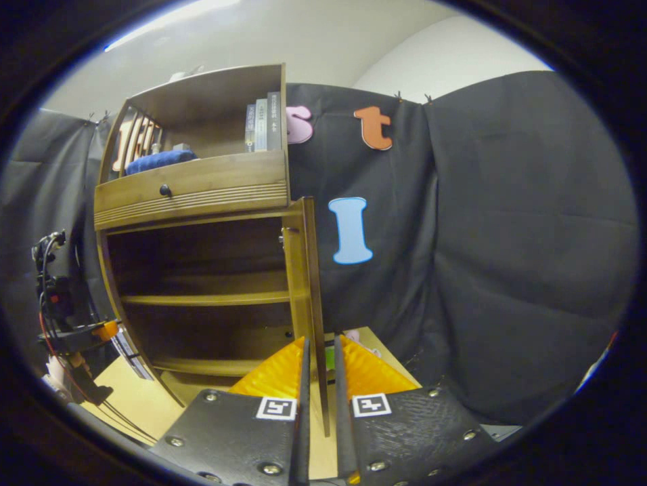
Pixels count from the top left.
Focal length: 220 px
(1) camera to the spot at pixel x=363, y=160 distance pls
1. 1.85 meters
2. 0.42 meters
3. 0.88 meters
Solution: 3. 0.88 meters
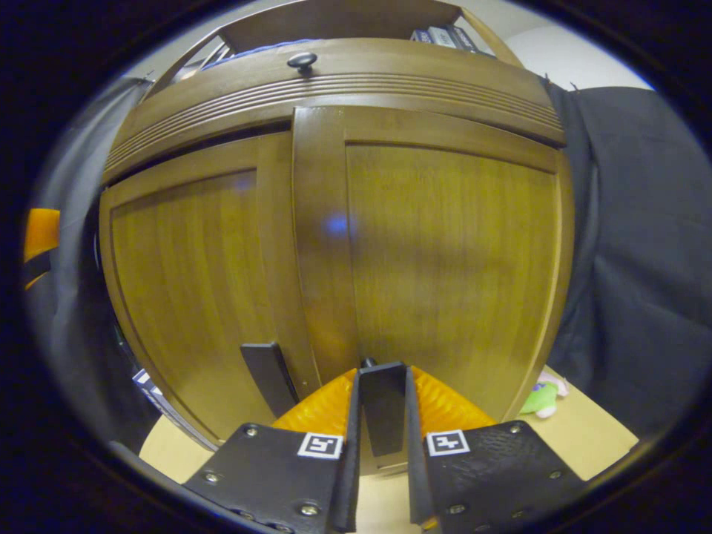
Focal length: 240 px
(2) camera to the spot at pixel x=537, y=138 distance pls
1. 0.15 meters
2. 0.10 meters
3. 0.21 meters
4. 0.29 meters
Solution: 1. 0.15 meters
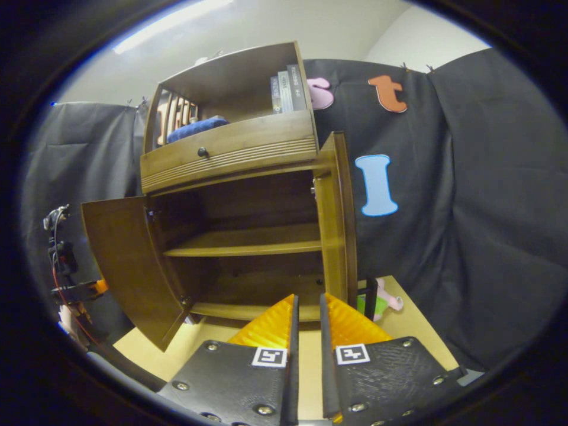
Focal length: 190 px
(3) camera to the spot at pixel x=291, y=257 distance pls
1. 0.87 meters
2. 1.86 meters
3. 3.99 meters
Solution: 1. 0.87 meters
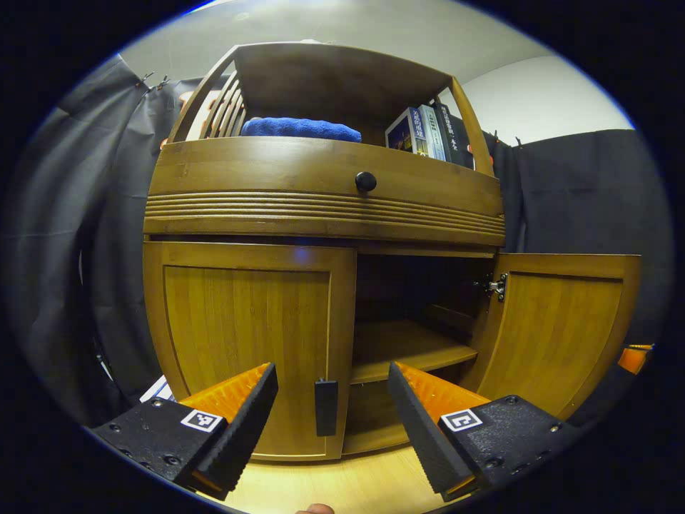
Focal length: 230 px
(4) camera to the spot at pixel x=496, y=212 distance pls
1. 0.07 meters
2. 0.03 meters
3. 0.15 meters
4. 0.33 meters
Solution: 4. 0.33 meters
